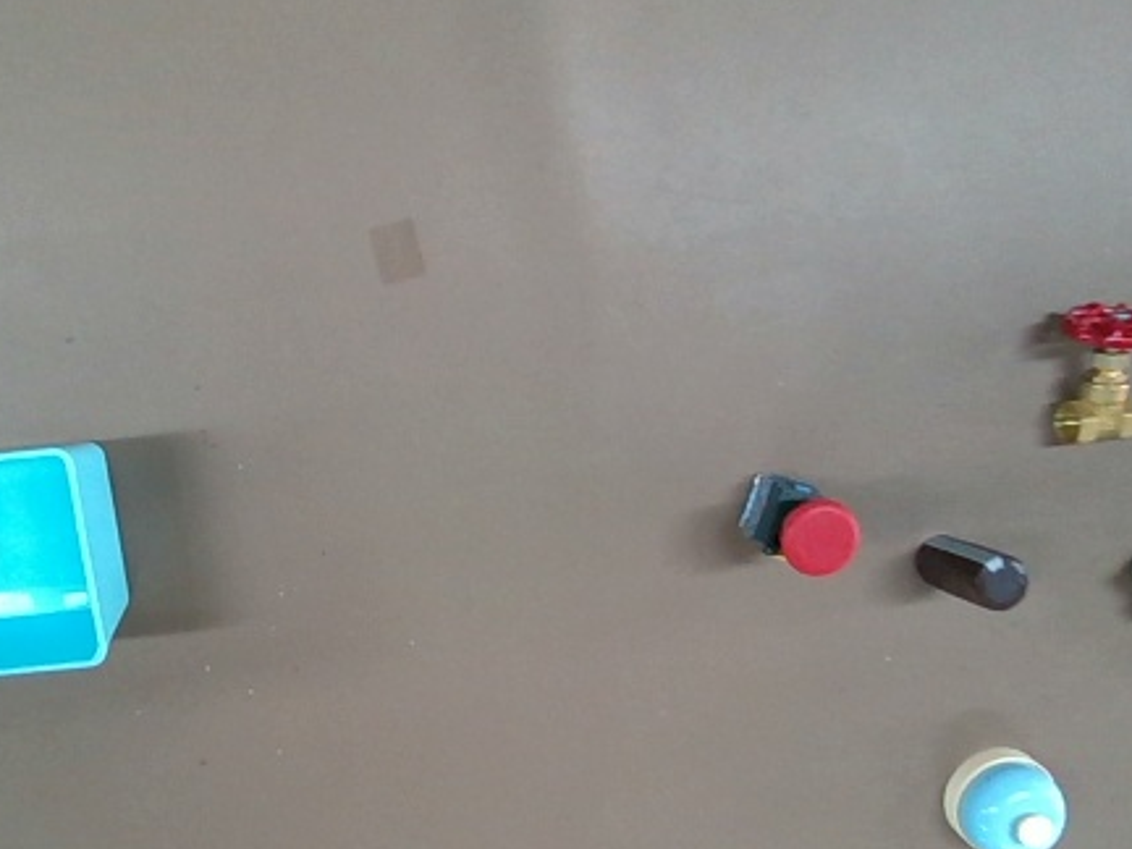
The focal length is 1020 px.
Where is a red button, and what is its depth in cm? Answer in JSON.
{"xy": [821, 530], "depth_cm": 49.6}
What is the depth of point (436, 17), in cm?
50.5
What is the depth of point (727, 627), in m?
0.581
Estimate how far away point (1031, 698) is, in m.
0.601
